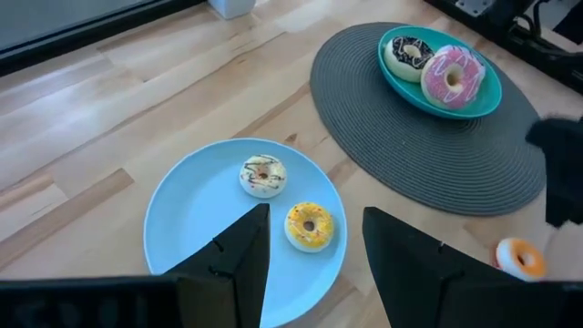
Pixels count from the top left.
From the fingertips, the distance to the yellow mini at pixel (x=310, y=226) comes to 18.8 centimetres.
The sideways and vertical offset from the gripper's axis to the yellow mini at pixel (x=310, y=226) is 0.5 centimetres to the right and 9.9 centimetres down.
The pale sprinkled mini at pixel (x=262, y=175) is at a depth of 30.9 centimetres.
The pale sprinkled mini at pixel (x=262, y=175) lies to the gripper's left.
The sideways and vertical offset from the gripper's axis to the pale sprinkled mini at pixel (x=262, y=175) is 4.3 centimetres to the left and 5.7 centimetres down.
